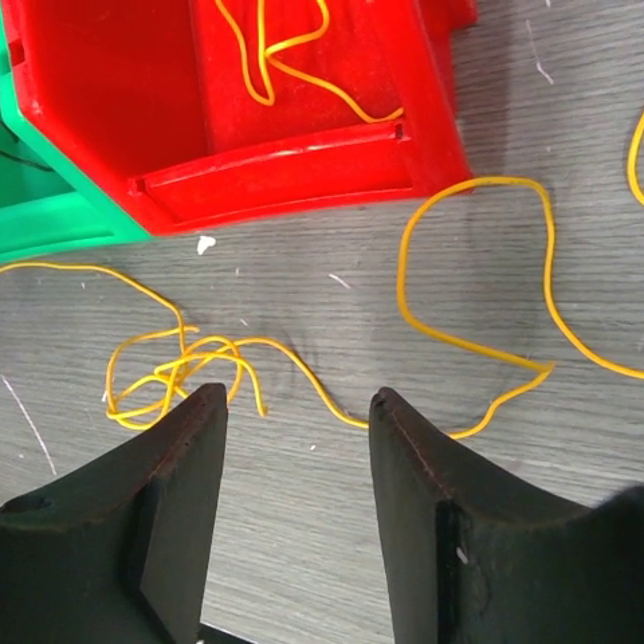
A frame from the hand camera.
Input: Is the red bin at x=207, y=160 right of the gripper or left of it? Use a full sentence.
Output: For alignment with the red bin at x=207, y=160, the direction of travel is left.
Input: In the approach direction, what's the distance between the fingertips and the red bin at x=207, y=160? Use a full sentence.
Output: The fingertips would draw level with the red bin at x=207, y=160 after a forward move of 7.7 centimetres.
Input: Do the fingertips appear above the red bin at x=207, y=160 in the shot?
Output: No.
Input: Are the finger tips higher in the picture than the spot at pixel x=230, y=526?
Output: Yes.
